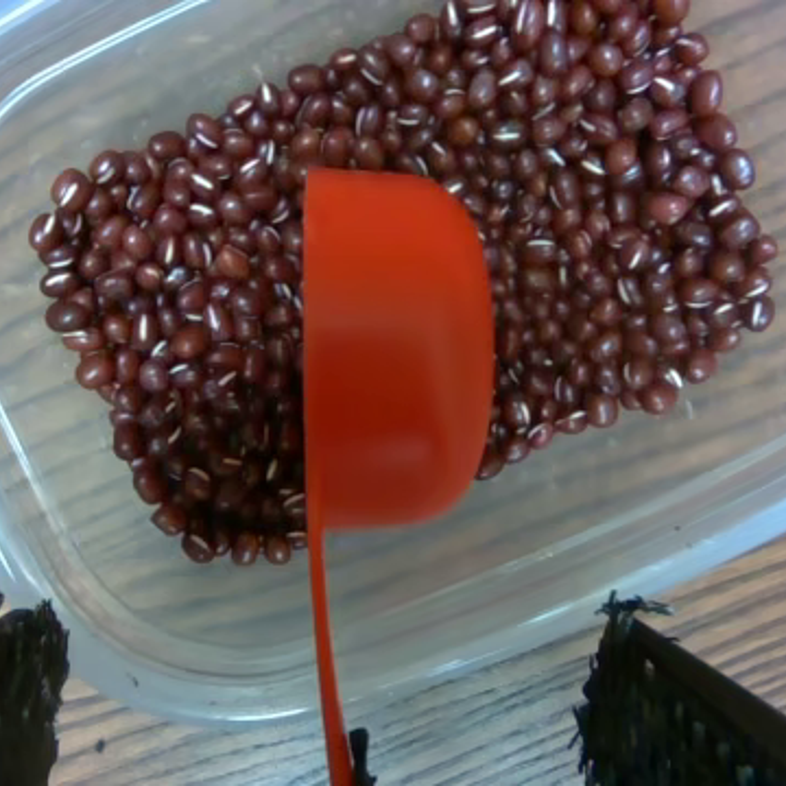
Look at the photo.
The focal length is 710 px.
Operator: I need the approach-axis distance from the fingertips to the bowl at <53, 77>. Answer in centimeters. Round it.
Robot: Approx. 11 cm.
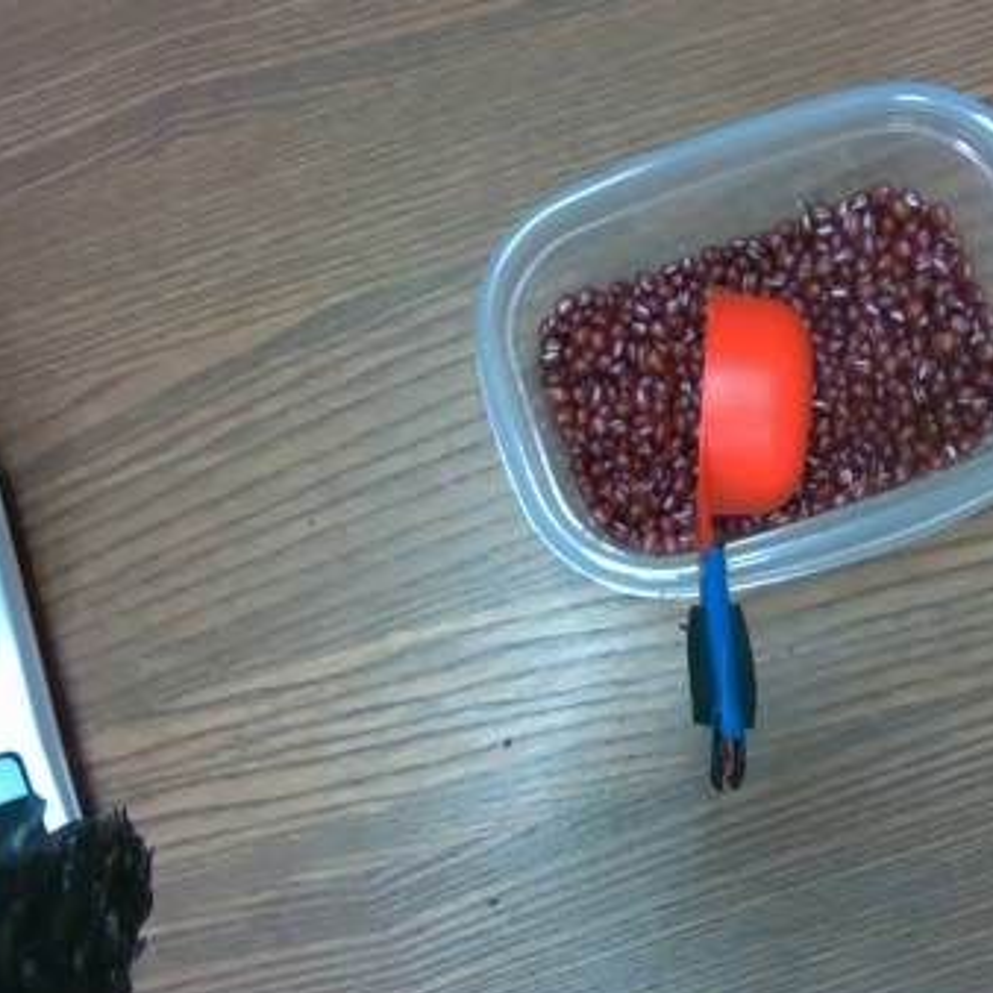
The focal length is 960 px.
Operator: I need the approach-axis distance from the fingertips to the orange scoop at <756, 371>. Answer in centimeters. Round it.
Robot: Approx. 17 cm.
